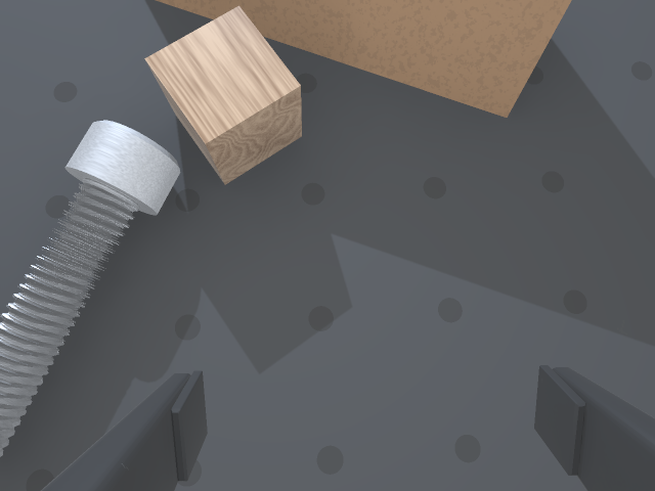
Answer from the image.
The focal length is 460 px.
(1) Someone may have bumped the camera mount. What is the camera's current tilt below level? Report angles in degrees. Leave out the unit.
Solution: 77
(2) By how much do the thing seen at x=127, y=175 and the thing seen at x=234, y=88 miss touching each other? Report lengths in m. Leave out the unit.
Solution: 0.010
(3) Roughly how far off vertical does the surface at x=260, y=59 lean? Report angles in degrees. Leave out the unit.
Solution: 90
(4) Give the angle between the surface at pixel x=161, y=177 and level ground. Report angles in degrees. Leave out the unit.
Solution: 70
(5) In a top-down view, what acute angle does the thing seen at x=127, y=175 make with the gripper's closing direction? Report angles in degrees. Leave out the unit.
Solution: 66
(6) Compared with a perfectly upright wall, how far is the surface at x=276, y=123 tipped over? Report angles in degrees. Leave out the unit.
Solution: 0
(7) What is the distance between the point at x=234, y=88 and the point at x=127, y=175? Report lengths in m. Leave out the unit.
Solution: 0.042
